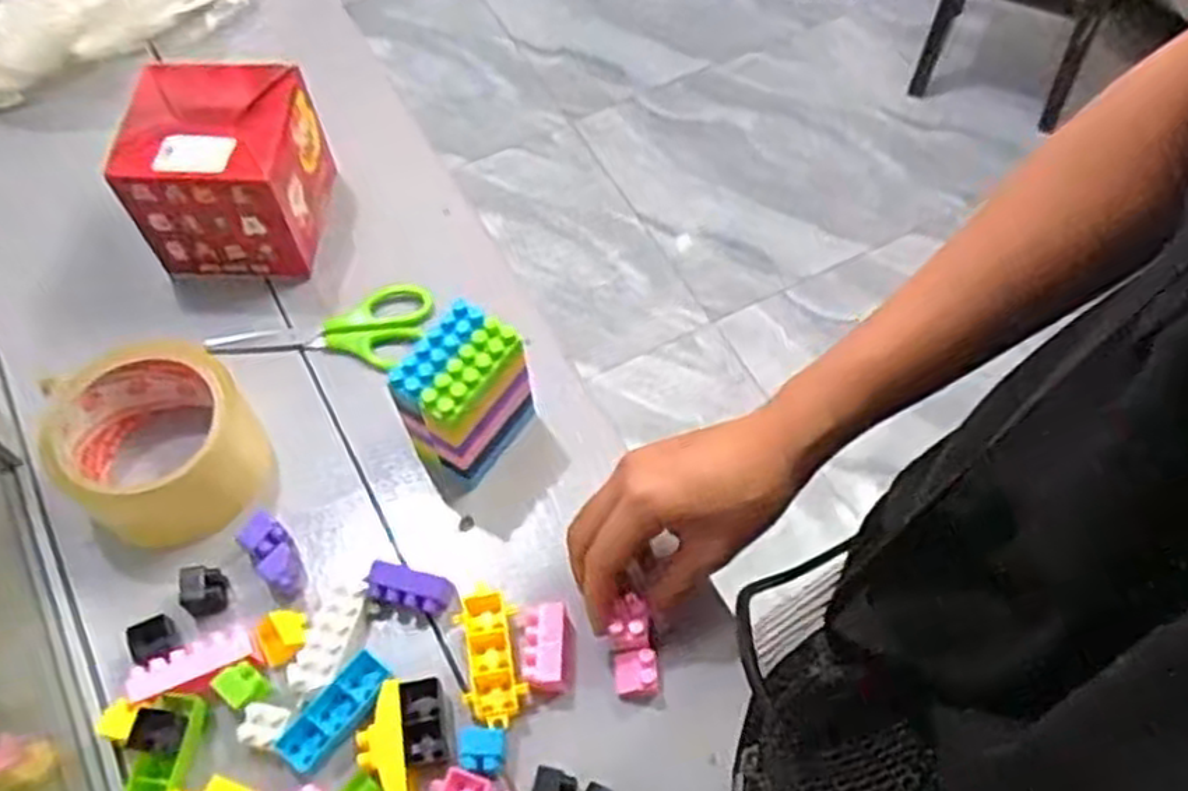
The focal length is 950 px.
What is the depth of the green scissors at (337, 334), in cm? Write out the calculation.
Opposite edges: (213, 353), (429, 290)
True size across the line of sight ≈ 13.1 cm
Apparent size = sqrt((429 - 213)^2 + (353 - 290)^2) = 225 px
Depth = focal length * true size / apparent size = 950 * 13.1 / 225 = 55.3 cm
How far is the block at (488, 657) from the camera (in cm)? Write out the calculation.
Opposite edges: (479, 586), (505, 729)
True size across the line of sight ≈ 7.0 cm
Apparent size = sqrt((505 - 479)^2 + (729 - 586)^2) = 145 px
Depth = focal length * true size / apparent size = 950 * 7.0 / 145 = 45.9 cm
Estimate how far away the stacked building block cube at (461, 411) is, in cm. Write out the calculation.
Opposite edges: (518, 332), (417, 453)
True size across the line of sight ≈ 8.1 cm
Apparent size = sqrt((518 - 417)^2 + (453 - 332)^2) = 158 px
Depth = focal length * true size / apparent size = 950 * 8.1 / 158 = 48.7 cm
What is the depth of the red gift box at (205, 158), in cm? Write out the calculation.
Opposite edges: (103, 171), (335, 171)
True size across the line of sight ≈ 13.6 cm
Apparent size = 335 - 103 = 232 px
Depth = focal length * true size / apparent size = 950 * 13.6 / 232 = 55.7 cm
